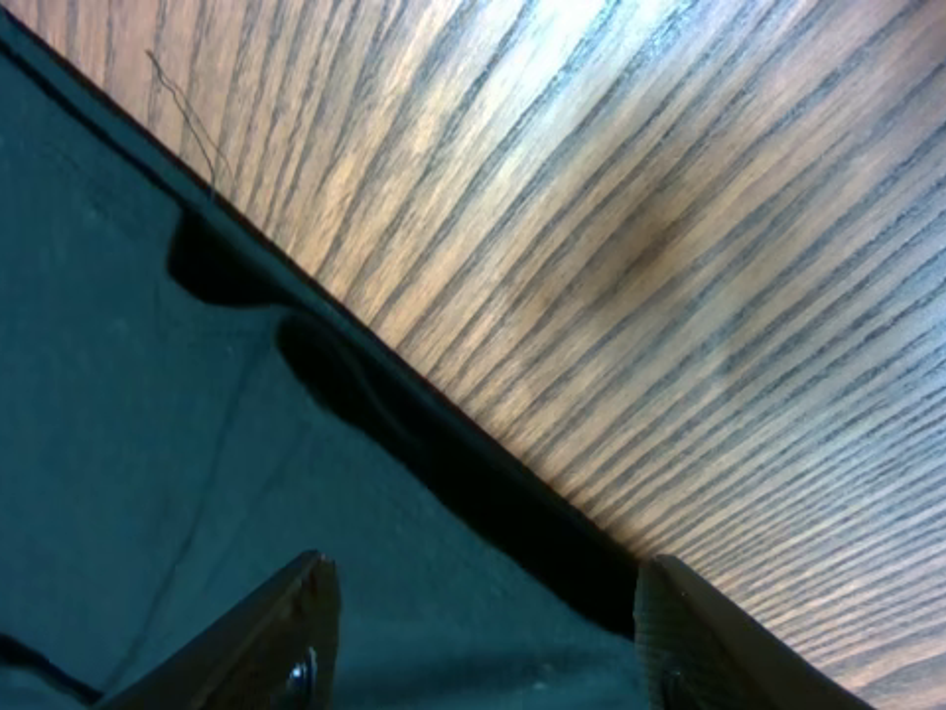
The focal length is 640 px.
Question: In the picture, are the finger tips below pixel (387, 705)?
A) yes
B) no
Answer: B

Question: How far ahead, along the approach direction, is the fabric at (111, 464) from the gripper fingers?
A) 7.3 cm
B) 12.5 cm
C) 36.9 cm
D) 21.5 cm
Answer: B

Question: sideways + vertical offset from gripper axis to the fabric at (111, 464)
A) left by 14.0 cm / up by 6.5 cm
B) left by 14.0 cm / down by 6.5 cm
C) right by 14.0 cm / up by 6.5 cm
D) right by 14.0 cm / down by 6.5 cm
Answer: B

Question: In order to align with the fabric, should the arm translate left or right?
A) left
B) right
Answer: A

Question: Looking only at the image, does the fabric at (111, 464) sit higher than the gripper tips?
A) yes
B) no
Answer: A

